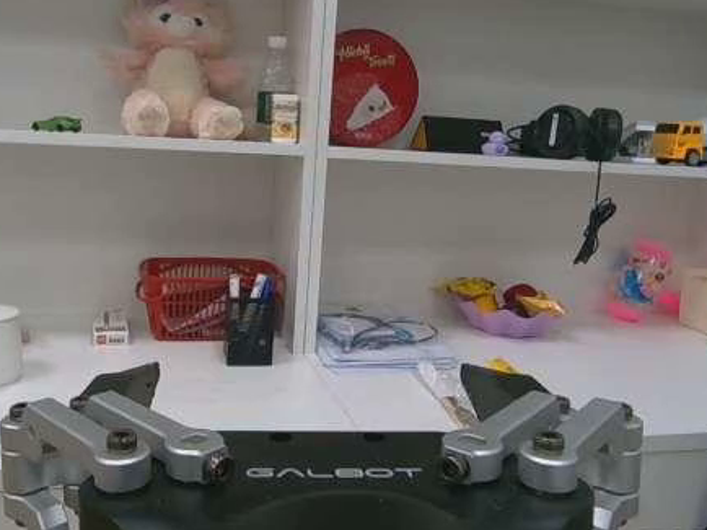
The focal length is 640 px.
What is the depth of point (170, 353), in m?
1.035
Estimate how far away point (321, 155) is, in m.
1.016
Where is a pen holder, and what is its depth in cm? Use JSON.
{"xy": [250, 338], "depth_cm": 98.4}
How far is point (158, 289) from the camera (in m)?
1.059
